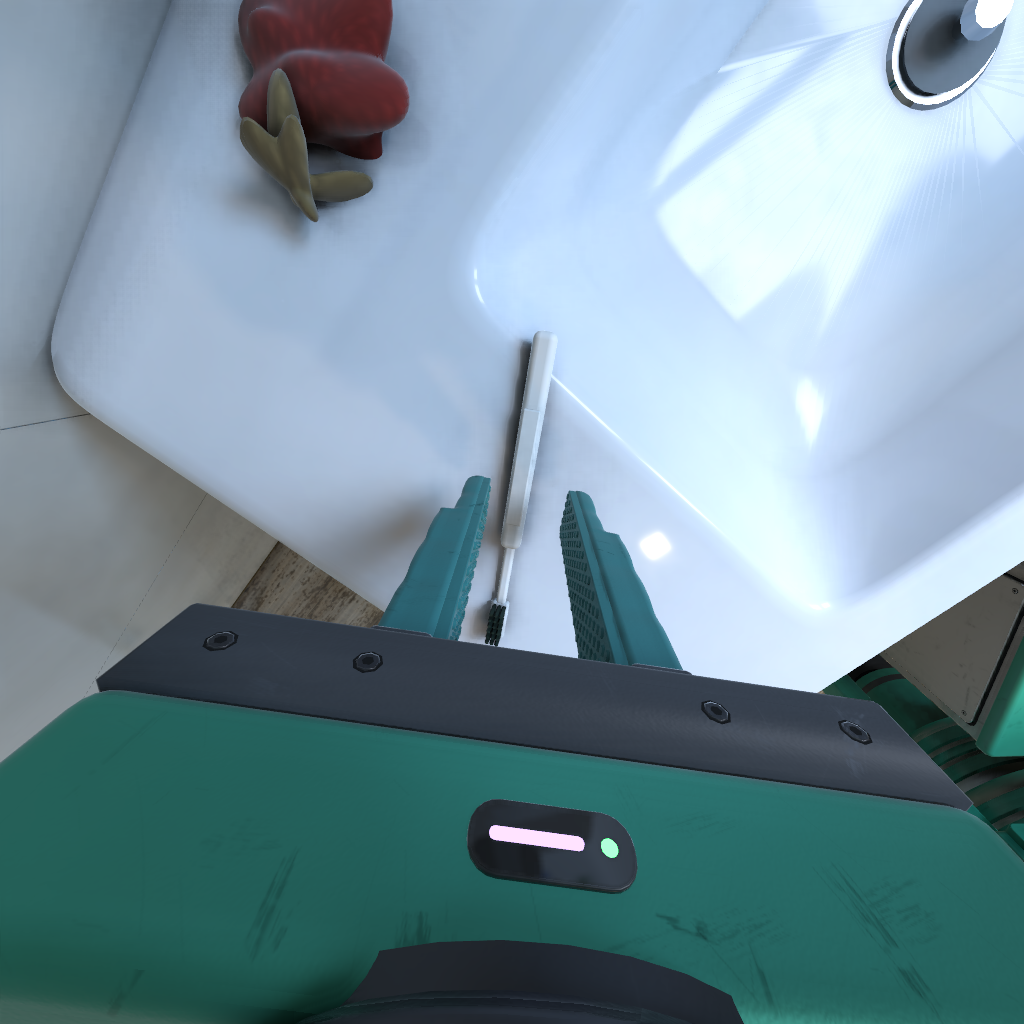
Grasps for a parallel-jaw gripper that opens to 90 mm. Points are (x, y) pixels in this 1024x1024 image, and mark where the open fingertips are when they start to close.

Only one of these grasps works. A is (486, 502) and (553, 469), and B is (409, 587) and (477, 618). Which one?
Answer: A

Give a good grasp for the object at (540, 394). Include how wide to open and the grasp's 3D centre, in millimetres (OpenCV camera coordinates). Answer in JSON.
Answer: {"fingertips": [[487, 499], [546, 508]], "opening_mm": 34, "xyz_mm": [3, -5, 241]}

